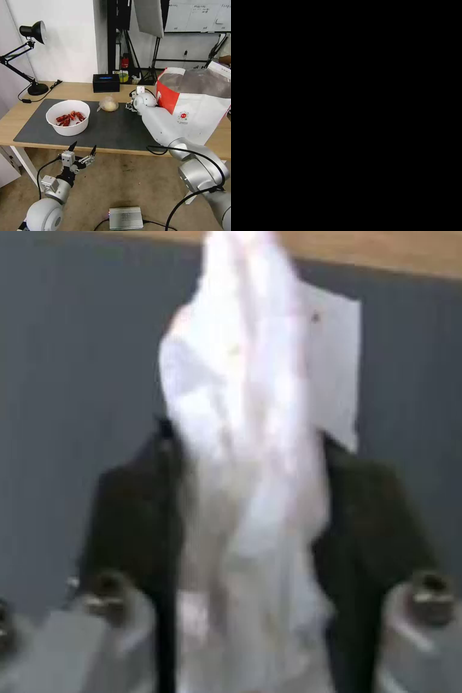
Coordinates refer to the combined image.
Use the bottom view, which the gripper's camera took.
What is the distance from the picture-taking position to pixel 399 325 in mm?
143

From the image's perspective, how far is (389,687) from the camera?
0.269ft

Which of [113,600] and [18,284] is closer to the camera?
[113,600]

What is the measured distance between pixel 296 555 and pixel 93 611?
0.04 meters

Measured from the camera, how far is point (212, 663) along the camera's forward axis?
4.05 inches

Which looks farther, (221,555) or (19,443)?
(19,443)

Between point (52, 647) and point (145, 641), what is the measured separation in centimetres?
1.3

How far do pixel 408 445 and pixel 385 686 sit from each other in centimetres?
5.9

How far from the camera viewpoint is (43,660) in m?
0.07

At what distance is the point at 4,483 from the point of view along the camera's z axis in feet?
0.41

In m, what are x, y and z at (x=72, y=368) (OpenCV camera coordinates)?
(-0.038, -0.016, 0.136)

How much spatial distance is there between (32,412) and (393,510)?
8.0 centimetres

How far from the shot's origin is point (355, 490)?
0.10 m

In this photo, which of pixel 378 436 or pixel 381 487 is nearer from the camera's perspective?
pixel 381 487

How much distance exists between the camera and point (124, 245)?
15.0 centimetres

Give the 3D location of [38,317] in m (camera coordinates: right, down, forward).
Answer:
(-0.047, -0.026, 0.140)

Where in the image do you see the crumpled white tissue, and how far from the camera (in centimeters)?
[252,518], 10.2 centimeters

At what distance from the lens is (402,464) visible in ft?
0.43
